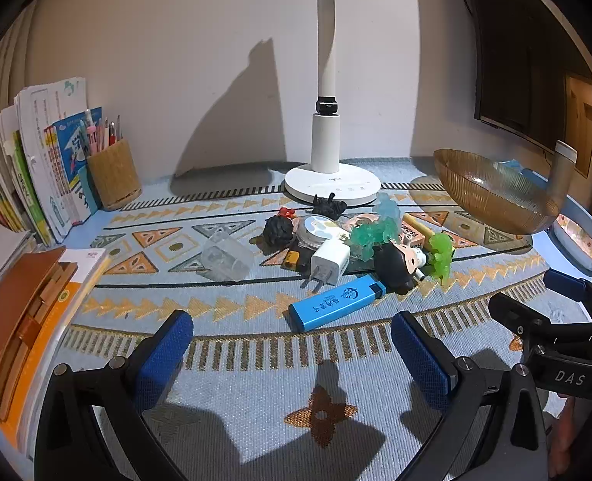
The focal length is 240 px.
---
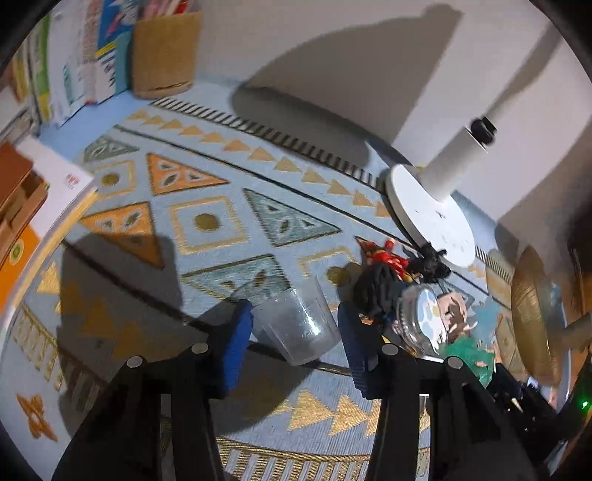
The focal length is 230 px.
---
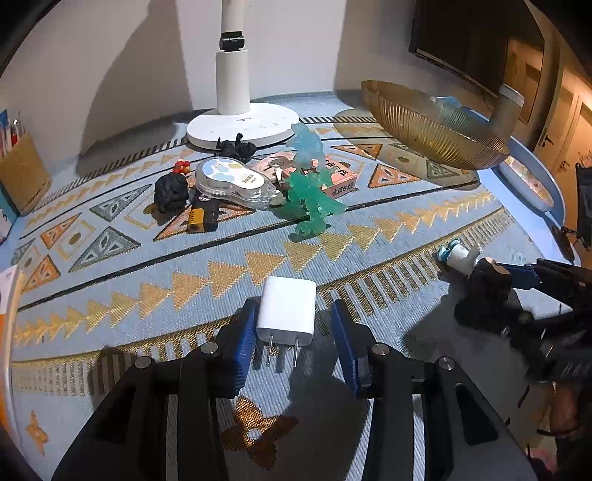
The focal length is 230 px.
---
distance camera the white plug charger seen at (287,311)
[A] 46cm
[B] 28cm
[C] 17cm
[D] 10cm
D

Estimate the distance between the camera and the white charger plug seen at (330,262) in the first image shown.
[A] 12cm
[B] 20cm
B

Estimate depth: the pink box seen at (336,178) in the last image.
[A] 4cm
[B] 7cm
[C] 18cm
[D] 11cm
C

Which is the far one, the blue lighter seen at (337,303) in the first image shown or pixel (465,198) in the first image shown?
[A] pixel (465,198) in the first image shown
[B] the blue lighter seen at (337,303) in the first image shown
A

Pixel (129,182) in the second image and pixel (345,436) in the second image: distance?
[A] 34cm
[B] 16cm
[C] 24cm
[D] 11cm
C

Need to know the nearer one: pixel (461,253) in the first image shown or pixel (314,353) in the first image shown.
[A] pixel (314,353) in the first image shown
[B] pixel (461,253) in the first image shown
A

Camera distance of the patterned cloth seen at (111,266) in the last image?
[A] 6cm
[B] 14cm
B

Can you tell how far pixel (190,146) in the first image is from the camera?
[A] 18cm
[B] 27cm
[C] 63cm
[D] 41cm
D

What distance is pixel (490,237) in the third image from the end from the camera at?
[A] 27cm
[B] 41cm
A

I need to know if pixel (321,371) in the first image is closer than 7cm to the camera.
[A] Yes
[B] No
B

